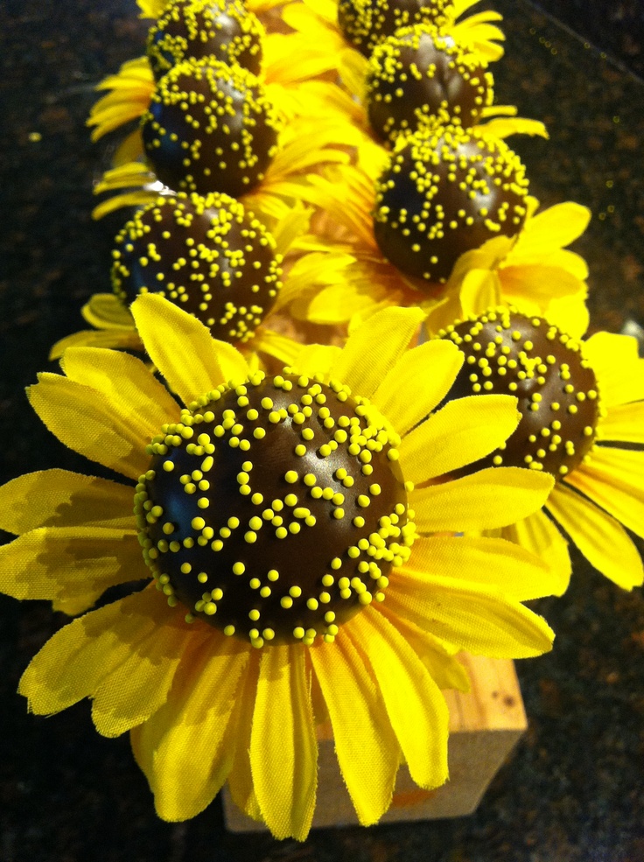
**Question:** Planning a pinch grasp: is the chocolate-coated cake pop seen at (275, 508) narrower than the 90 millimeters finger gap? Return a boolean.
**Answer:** true

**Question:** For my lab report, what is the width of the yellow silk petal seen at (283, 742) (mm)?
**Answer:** about 10 millimeters

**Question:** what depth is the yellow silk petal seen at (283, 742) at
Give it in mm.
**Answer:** about 152 millimeters

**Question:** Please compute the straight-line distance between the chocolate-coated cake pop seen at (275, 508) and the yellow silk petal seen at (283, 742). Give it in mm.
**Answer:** about 36 millimeters

